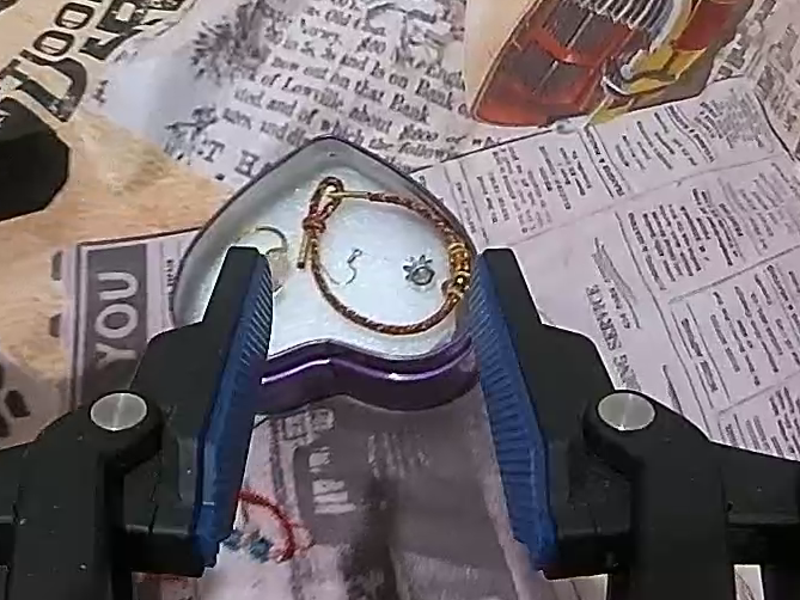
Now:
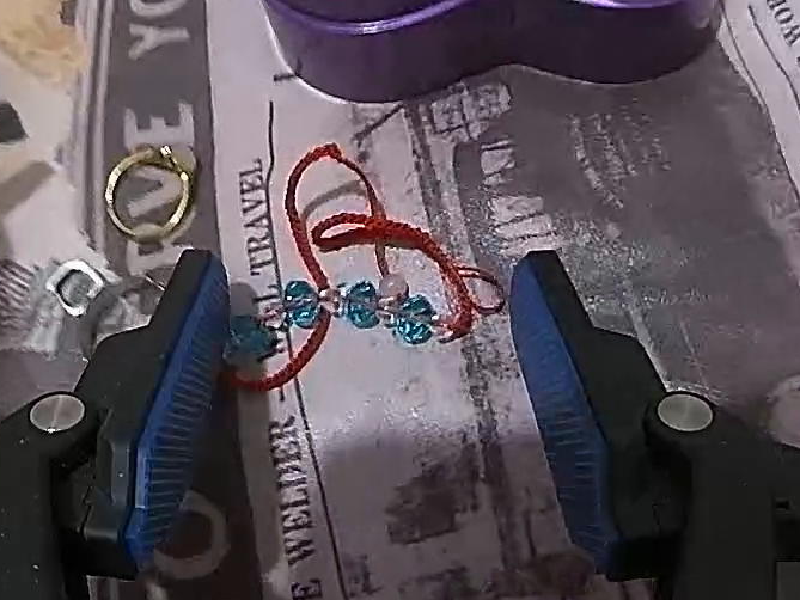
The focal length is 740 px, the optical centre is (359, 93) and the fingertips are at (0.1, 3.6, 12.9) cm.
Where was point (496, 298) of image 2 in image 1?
[309, 539]
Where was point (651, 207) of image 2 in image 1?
[411, 494]
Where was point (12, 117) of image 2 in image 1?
[20, 401]
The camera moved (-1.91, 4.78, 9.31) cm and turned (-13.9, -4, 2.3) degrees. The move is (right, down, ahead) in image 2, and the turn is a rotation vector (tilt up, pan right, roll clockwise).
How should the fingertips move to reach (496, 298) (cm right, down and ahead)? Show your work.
Same point in image 1: (309, 539)
Lens distortion: too large to triangulate
Estimated depth ~ 12.0 cm
Right of the camera ~ 2.3 cm
Down from the camera ~ 3.5 cm
From the fingertips = (right, down, depth) - fingertips = (2.3, 3.5, 12.0) - (0.1, 3.6, 12.9) = (2.2, -0.1, -0.9) cm
Between the fingers? maybe
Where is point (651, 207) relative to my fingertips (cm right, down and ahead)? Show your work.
Same point in image 1: (411, 494)
Lens distortion: large, but it mostly cancels out here
Corrected for the turn = (411, 494) rotated by (13.9, 4, -2.3) degrees = (468, 284)
Disparity in x = 468 - 651 = -183 px
Pixels from centre = 468 - 359 = 109 px
Depth = (focal length * move right - pixels from centre * move ahead) / disparity = (740 * (-1.91) - 109 * 9.31) / (-183) = (-1413.4 - 1014.79) / (-183) = -2428.19 / (-183) = 13.3 cm
Right of the camera ~ 5.6 cm
Down from the camera ~ 2.2 cm
From the fingertips = (right, down, depth) - fingertips = (5.6, 2.2, 13.3) - (0.1, 3.6, 12.9) = (5.5, -1.4, 0.4) cm
Between the fingers? no
